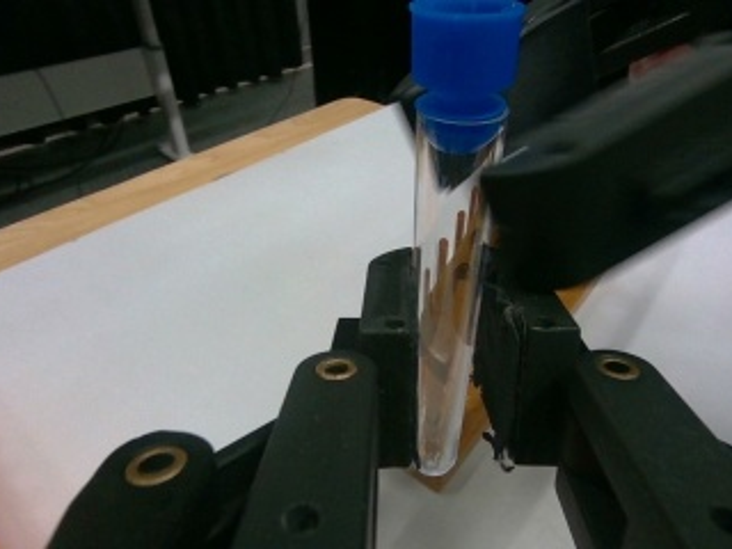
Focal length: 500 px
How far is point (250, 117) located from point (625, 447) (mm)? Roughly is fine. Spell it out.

Two thousand two hundred seventy-nine millimetres

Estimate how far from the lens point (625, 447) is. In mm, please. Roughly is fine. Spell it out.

Fifty-four millimetres

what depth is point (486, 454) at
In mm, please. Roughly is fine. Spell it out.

Two hundred thirty-five millimetres

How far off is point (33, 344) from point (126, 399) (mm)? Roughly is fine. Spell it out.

Seventy-nine millimetres

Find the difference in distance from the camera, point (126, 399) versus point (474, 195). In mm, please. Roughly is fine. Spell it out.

One hundred ninety-nine millimetres

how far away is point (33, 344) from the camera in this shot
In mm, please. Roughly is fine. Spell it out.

Three hundred one millimetres

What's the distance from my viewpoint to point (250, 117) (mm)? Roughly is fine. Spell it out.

Two thousand one hundred sixty-three millimetres

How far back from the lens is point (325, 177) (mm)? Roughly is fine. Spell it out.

Four hundred fifty-four millimetres

